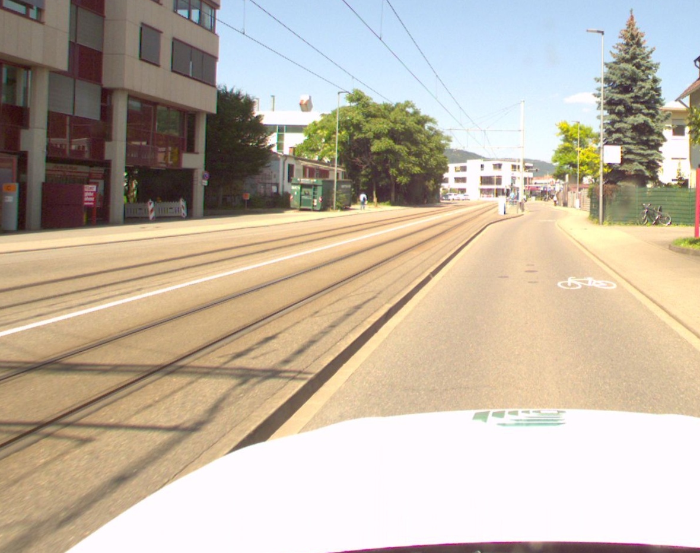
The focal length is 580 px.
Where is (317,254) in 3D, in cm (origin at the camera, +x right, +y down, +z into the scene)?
(-62, -52, 1397)

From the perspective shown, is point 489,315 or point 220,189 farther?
point 220,189

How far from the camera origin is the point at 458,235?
19856 millimetres

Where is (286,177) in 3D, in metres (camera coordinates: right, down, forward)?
(-4.96, -8.35, 51.61)

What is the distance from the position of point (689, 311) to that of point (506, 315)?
7.57 ft

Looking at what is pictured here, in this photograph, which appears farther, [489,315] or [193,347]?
[489,315]

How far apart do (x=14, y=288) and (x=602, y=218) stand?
2206 centimetres

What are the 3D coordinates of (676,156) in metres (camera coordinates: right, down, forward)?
(22.21, -7.77, 34.86)

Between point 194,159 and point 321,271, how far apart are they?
3228cm

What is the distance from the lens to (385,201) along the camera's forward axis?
235ft

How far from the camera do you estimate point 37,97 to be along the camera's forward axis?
1149 inches

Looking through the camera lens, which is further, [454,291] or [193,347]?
[454,291]

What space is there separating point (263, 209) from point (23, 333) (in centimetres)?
4181

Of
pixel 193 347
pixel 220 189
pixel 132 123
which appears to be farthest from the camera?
pixel 220 189

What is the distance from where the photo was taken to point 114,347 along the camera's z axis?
19.9 feet

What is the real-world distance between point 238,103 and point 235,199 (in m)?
8.36

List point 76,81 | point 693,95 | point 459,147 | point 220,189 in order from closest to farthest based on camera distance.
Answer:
point 693,95
point 76,81
point 220,189
point 459,147

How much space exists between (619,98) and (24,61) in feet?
94.5

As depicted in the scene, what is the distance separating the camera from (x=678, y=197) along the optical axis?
942 inches

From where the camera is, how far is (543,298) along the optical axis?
8165 mm

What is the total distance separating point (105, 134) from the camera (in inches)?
1353

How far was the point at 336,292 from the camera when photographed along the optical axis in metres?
8.77

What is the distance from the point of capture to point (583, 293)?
27.4ft
